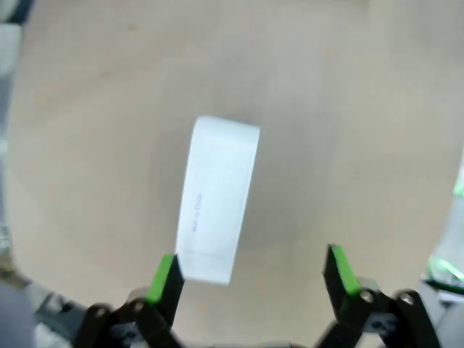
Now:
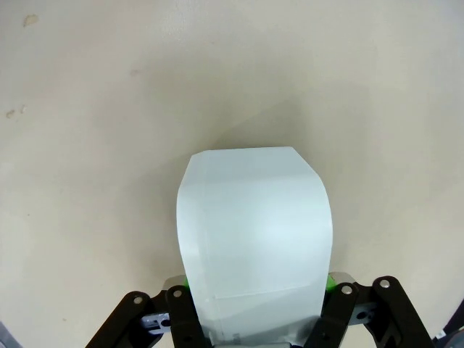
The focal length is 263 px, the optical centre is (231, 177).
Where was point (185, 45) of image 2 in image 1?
[213, 66]
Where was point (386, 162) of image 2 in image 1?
[317, 155]
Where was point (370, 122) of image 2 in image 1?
[307, 127]
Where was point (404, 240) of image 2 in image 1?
[332, 219]
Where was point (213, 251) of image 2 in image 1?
[200, 138]
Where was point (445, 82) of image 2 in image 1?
[370, 111]
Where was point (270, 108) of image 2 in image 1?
[249, 107]
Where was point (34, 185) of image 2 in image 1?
[103, 121]
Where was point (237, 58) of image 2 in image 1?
[237, 78]
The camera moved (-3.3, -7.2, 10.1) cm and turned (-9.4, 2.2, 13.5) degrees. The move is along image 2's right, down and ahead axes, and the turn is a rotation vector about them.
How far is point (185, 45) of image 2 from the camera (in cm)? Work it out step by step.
Same point in image 1: (213, 66)
Lens distortion: too large to triangulate
Depth by eye ≈ 11.7 cm
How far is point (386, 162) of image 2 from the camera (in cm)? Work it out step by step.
Same point in image 1: (317, 155)
Lens distortion: too large to triangulate
Depth by eye ≈ 14.4 cm
